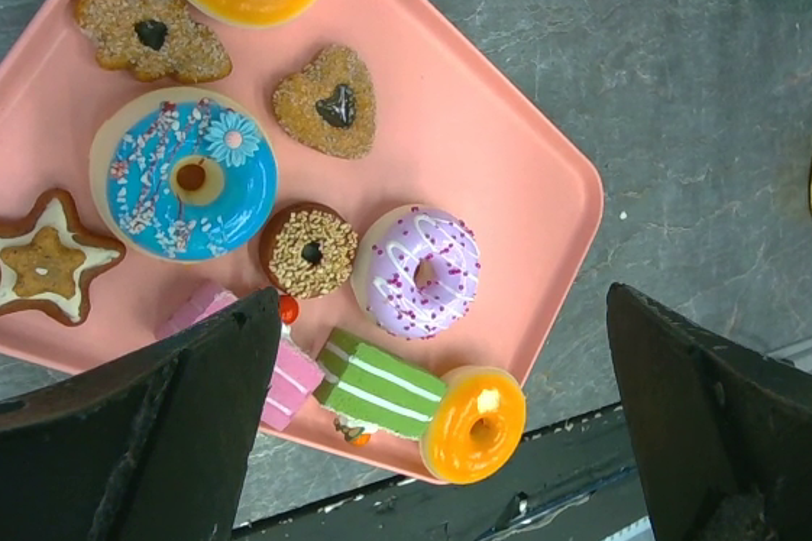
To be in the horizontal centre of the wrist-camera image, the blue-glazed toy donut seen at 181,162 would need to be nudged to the right.
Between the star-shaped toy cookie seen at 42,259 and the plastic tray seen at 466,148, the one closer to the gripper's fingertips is the star-shaped toy cookie.
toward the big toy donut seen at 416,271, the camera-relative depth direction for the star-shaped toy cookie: farther
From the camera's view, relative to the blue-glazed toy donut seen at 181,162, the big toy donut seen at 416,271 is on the right.
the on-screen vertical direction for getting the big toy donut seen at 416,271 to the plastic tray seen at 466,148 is up
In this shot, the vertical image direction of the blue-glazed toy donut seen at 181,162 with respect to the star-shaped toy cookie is up.
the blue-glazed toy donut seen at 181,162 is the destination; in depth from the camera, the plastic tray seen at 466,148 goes closer
